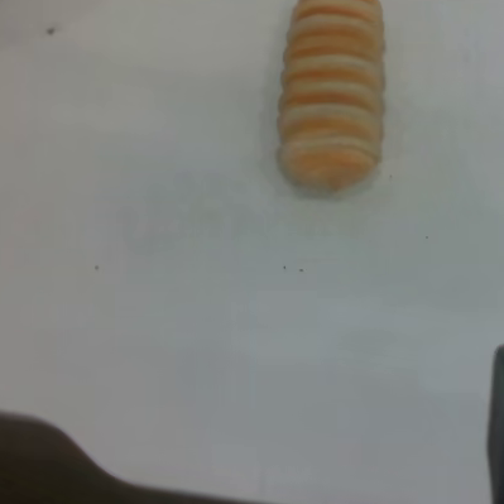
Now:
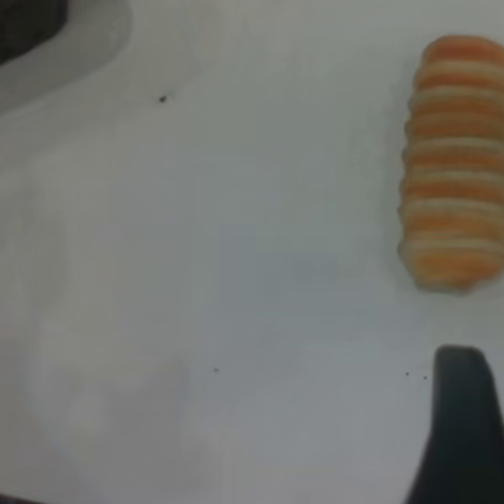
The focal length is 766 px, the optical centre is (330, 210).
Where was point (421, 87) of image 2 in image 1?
[298, 19]
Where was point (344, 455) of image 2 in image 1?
[225, 340]
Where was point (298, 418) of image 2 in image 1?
[181, 309]
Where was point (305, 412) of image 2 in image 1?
[187, 303]
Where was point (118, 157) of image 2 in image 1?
[4, 79]
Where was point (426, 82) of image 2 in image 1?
[303, 14]
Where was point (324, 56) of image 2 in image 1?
[209, 2]
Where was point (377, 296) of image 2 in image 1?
[258, 202]
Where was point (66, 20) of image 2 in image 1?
out of view
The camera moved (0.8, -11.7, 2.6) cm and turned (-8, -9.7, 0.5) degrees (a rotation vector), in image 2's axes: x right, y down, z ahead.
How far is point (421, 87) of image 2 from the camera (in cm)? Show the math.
Match in image 1: (298, 19)
Lens distortion: small
With the camera's turn undone = (298, 19) rotated by (8, 9.7, -0.5) degrees = (428, -102)
Shift in y = -102 − 87 = -189 px
Pixels from centre = -102 − 210 = -312 px
Depth = (focal length × move down − pixels from centre × move ahead) ÷ shift = (766 × (-11.7) − (-312) × 2.6) ÷ (-189) = (-8962.2 − (-811.2)) ÷ (-189) = -8151 ÷ (-189) = 43.1 cm
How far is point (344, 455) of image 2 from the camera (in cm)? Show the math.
Match in image 1: (225, 340)
Lens distortion: small
With the camera's turn undone = (225, 340) rotated by (8, 9.7, -0.5) degrees = (357, 231)
Shift in y = 231 − 455 = -224 px
Pixels from centre = 231 − 210 = 21 px
Depth = (focal length × move down − pixels from centre × move ahead) ÷ shift = (766 × (-11.7) − 21 × 2.6) ÷ (-224) = (-8962.2 − 54.6) ÷ (-224) = -9016.8 ÷ (-224) = 40.3 cm
